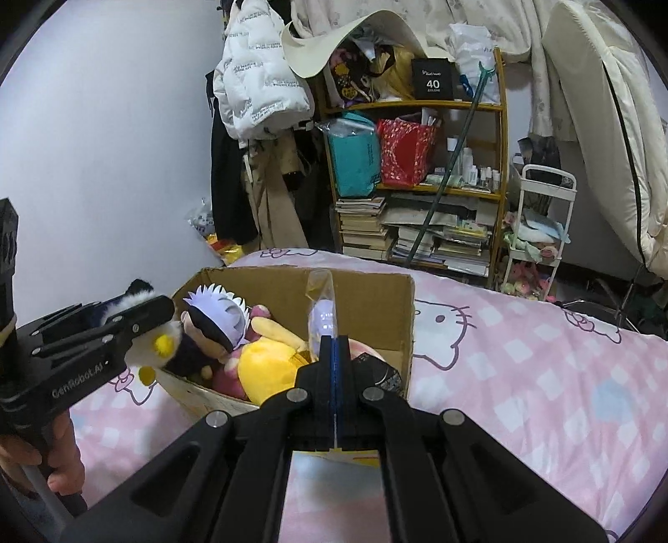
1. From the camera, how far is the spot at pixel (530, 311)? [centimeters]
Close to 31.1 cm.
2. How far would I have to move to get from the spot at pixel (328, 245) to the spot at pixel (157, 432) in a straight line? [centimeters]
110.0 cm or so.
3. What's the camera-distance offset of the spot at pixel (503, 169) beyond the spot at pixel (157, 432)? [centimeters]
About 45.9 cm further away.
